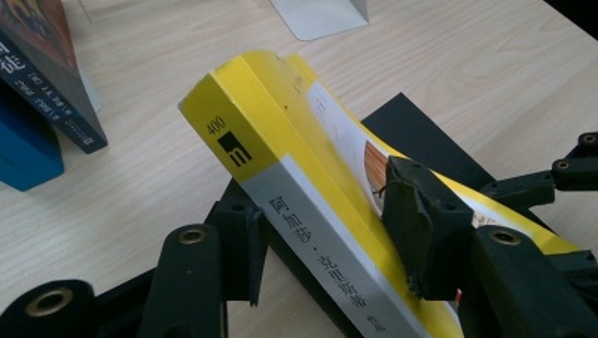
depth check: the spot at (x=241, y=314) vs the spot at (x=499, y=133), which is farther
That's the spot at (x=499, y=133).
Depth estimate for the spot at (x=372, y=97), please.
About 29.4 cm.
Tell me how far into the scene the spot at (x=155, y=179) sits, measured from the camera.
It's roughly 22.7 cm from the lens.
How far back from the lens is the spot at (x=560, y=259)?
14.5 cm.
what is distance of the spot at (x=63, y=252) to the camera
19.7 cm, roughly.
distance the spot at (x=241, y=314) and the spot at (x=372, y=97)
It comes to 20.9 cm.
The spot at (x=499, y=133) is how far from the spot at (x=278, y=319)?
About 25.7 cm, straight-line.
